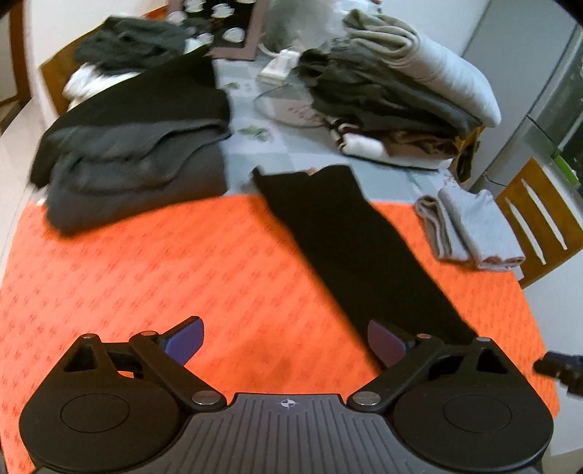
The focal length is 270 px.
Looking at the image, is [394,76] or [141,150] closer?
[141,150]

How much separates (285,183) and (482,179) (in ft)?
3.888

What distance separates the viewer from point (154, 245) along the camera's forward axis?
0.851 ft

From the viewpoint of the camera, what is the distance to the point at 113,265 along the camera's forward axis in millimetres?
236

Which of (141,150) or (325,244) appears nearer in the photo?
(141,150)

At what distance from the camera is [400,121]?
383mm

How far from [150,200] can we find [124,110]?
0.527ft

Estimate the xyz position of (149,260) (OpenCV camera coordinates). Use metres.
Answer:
(-0.140, 0.007, 0.250)

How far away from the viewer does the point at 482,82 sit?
32.1cm

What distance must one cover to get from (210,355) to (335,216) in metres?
0.215

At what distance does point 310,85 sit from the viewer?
412mm

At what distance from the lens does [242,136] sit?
0.407m

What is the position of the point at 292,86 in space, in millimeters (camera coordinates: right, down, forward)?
(12, -403, 573)

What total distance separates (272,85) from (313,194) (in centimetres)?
39.4

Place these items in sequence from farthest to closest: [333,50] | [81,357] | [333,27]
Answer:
[333,27], [333,50], [81,357]

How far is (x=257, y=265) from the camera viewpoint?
0.920 ft

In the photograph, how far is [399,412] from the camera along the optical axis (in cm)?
5.3

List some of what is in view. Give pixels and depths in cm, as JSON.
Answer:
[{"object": "long black garment", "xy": [349, 248], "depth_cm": 31.3}, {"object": "orange tablecloth", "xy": [182, 263], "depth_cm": 25.9}]
